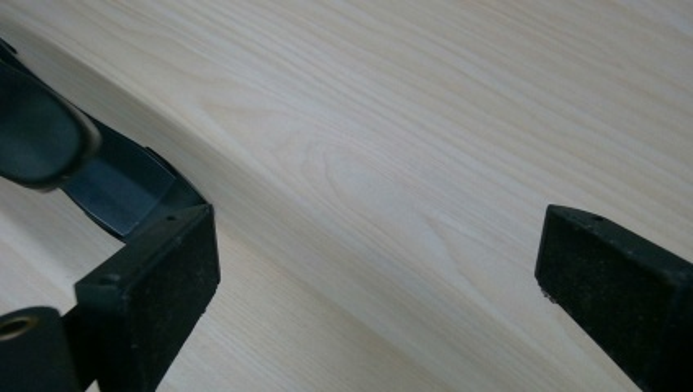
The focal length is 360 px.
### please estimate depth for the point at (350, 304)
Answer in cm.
19.3 centimeters

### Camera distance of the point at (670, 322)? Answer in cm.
6.1 centimeters

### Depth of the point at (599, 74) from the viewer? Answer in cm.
23.8 centimeters

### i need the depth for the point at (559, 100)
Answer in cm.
23.2 centimeters

